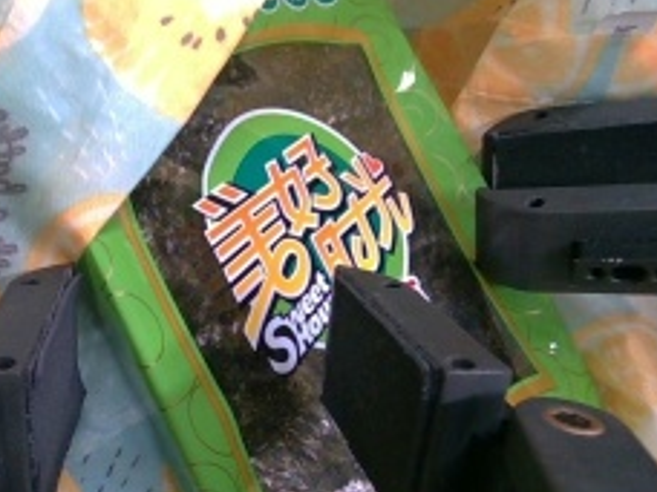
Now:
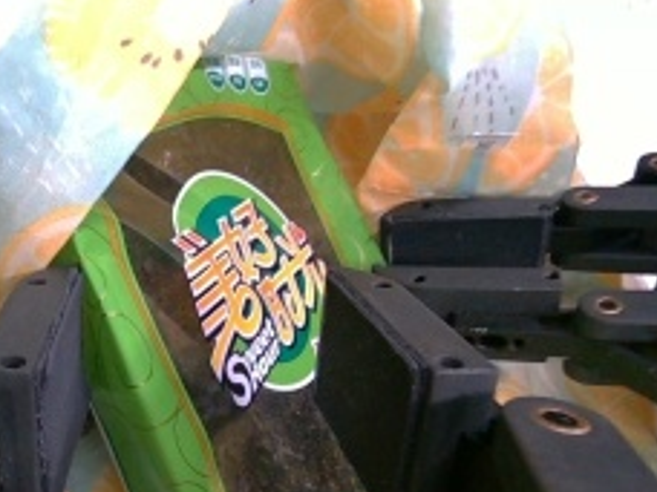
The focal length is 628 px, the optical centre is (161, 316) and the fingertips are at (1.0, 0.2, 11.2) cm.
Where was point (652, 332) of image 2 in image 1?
out of view
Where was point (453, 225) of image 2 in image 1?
[577, 137]
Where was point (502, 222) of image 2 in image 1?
[641, 129]
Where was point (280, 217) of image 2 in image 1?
[349, 149]
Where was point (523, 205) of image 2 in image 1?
out of view
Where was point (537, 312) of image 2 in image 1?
out of view
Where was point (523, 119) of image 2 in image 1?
out of view
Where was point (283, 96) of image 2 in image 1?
[357, 2]
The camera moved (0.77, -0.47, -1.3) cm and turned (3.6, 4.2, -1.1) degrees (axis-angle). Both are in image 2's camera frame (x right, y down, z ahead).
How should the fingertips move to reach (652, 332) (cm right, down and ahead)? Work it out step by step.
Same point in image 1: out of view, so can't triangulate
Estimated depth ≈ 12.2 cm
Right of the camera ≈ 9.7 cm
Down from the camera ≈ 0.3 cm
From the fingertips = (right, down, depth) - fingertips = (9.7, 0.3, 12.2) - (1.0, 0.2, 11.2) = (8.7, 0.1, 1.0) cm
If I closed now, would that point be between the fingertips? no
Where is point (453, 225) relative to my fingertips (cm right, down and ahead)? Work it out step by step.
Same point in image 1: (577, 137)
Lens distortion: small
Corrected for the turn = (577, 137) rotated by (-3.6, -4.2, 1.1) degrees = (511, 193)
Disparity in x = 511 - 453 = 58 px
Pixels from centre = 511 - 161 = 350 px
Depth = (focal length * move right - pixels from centre * move ahead) / disparity = (628 * 0.77 - 350 * (-1.3)) / 58 = (483.56 - (-455)) / 58 = 938.56 / 58 = 16.2 cm
Right of the camera = (x - centre x) * depth / focal length = (453 - 161) * 16.2 / 628 = 7.5 cm
Down from the camera = (y - centre y) * depth / focal length = (225 - 316) * 16.2 / 628 = -2.3 cm
From the fingertips = (right, down, depth) - fingertips = (7.5, -2.3, 16.2) - (1.0, 0.2, 11.2) = (6.5, -2.5, 5.0) cm
If I closed now, would that point be between the fingertips? no
